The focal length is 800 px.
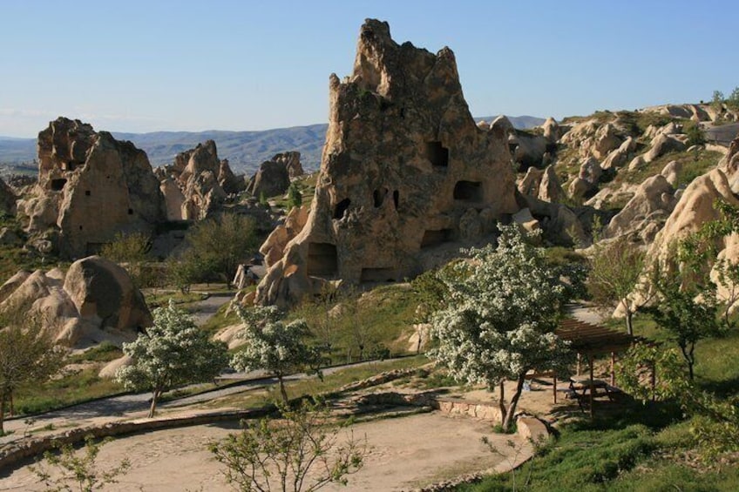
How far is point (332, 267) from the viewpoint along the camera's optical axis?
47.4 metres

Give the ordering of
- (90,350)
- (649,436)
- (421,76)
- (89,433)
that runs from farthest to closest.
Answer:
(421,76) → (90,350) → (89,433) → (649,436)

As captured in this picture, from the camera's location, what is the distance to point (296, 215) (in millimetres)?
53250

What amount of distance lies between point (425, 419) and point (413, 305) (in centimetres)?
1764

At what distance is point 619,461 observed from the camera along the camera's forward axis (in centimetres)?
1622

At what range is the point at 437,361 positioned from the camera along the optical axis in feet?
68.1

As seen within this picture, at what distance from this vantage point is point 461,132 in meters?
47.9

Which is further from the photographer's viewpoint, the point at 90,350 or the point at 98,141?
the point at 98,141

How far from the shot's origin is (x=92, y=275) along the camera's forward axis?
42.1 metres

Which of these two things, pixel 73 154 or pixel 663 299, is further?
pixel 73 154

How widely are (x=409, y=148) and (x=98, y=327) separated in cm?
1993

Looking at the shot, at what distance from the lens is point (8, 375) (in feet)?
85.3

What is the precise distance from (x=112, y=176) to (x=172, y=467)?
52.8m

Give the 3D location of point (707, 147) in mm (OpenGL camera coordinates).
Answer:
(31724, 9251, -75188)

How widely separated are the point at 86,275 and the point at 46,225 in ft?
93.4

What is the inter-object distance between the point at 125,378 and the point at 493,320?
12.2 metres

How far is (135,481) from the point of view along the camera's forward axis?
1788 cm

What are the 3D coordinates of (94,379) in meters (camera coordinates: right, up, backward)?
(-11.79, -5.72, -34.31)

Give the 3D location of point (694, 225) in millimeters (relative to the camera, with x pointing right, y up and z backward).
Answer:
(12098, 747, -29828)

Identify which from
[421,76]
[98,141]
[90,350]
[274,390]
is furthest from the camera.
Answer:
[98,141]

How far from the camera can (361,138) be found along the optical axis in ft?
153

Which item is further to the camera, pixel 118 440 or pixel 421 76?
pixel 421 76

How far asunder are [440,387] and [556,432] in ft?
22.3
